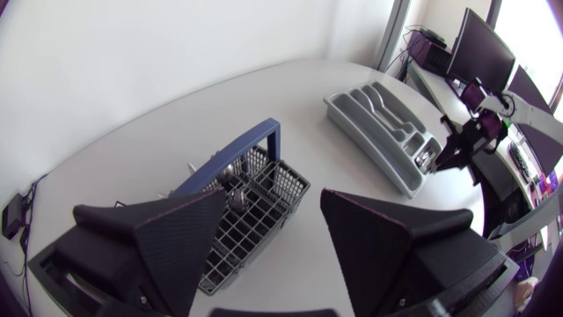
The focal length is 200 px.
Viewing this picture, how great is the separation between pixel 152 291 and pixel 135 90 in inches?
24.05

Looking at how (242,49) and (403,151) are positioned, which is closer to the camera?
(403,151)

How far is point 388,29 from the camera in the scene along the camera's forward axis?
0.674 metres

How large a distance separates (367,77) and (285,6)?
44.6 cm

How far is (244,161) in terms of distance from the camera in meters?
0.307

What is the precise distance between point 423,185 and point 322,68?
22.85 inches

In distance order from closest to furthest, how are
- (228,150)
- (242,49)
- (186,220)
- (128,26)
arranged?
(186,220), (228,150), (128,26), (242,49)

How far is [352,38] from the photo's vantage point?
0.920m

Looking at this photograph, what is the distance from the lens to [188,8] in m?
0.420

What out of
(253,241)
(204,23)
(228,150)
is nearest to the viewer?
(228,150)

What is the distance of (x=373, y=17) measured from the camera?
2.905ft

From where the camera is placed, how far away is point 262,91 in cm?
63.0

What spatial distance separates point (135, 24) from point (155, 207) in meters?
0.541

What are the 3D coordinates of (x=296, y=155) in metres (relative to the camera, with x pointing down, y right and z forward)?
(0.028, 0.057, 0.475)

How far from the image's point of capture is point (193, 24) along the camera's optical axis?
46.5 centimetres

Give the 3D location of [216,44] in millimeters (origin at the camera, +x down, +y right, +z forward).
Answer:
(-314, -178, 559)

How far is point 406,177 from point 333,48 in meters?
0.732

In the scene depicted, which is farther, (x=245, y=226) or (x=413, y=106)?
(x=413, y=106)

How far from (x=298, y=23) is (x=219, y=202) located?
2.529 ft

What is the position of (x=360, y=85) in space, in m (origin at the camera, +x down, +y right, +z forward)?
(-0.190, 0.286, 0.593)

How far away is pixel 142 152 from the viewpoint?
1.467 feet

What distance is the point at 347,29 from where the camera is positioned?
0.849 metres

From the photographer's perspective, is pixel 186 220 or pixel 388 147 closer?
pixel 186 220
